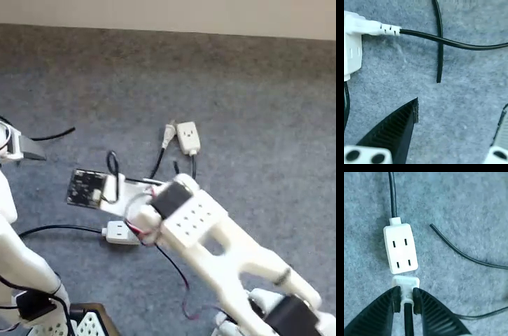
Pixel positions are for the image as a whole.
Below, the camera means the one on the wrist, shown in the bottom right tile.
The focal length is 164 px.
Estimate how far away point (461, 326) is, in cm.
8.6
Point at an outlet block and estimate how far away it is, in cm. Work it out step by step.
Pixel: (400, 248)
Opposite edges: (394, 218), (405, 271)
Size in pixels = sqrt((405 - 394)^2 + (271 - 218)^2) = 54 px
Actual size: about 5.5 cm
Distance from the camera = focal length * actual size / size in pixels = 164 * 5.5 / 54 = 16.7 cm
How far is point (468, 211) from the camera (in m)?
0.188
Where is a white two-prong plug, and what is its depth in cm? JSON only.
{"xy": [405, 283], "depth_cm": 13.2}
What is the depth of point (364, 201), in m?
0.167
